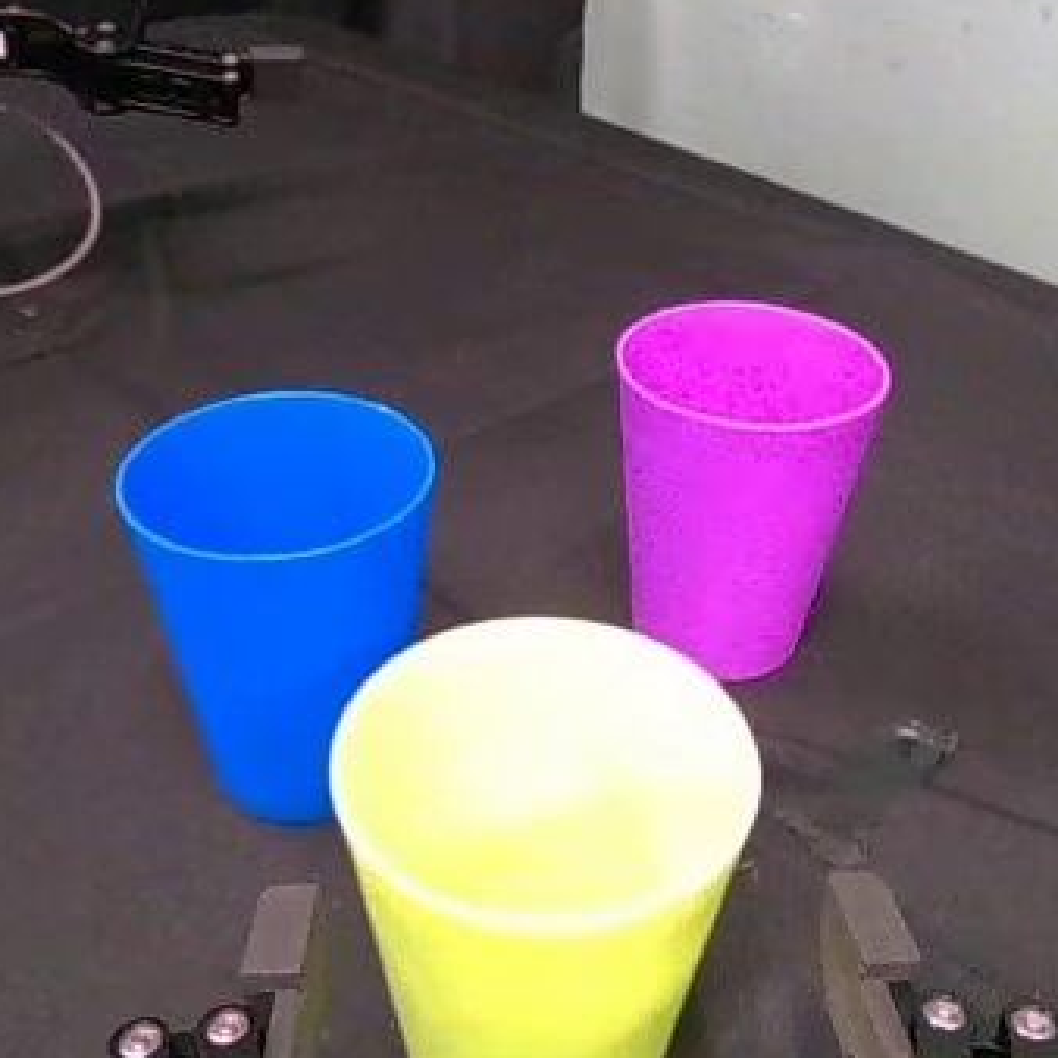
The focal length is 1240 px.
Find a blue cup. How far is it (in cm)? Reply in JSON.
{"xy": [270, 505], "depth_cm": 28.5}
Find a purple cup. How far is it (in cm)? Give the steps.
Pixel: (715, 442)
Opposite edges: (624, 445), (839, 522)
Size in the image = √((839 - 624)² + (522 - 445)²) = 228 px
True size ≈ 5.3 cm
Depth = focal length × true size / size in the image = 1240 × 5.3 / 228 = 28.8 cm
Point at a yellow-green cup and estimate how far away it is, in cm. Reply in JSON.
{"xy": [539, 777], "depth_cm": 21.2}
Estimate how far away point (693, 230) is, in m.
0.572
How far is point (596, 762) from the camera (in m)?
0.210
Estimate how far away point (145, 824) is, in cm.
27.8
